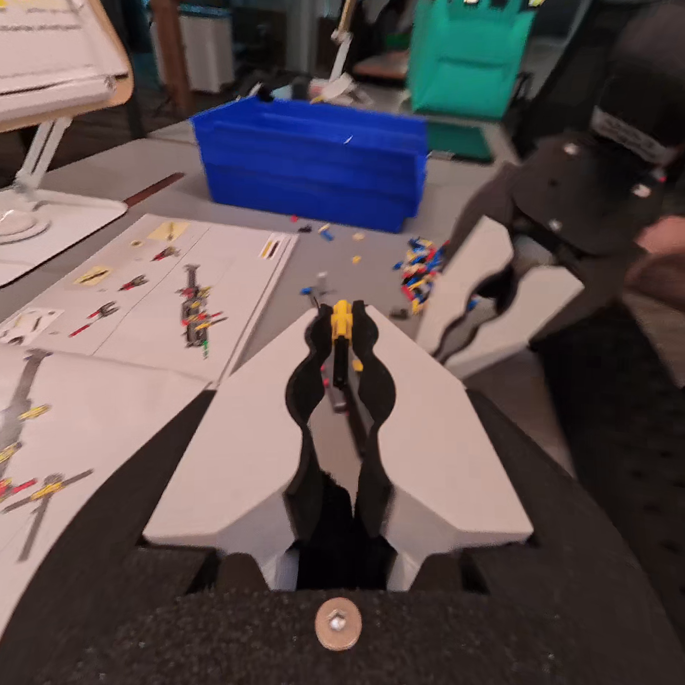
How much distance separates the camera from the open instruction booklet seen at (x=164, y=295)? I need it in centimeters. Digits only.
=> 36.1
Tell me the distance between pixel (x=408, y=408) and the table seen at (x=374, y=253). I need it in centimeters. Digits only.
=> 40.0
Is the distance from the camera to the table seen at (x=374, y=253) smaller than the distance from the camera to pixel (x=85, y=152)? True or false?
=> True.
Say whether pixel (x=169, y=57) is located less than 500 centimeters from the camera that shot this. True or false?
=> True.
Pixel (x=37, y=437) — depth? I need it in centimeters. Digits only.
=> 22.6
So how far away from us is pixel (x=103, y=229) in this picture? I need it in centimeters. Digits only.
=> 46.2
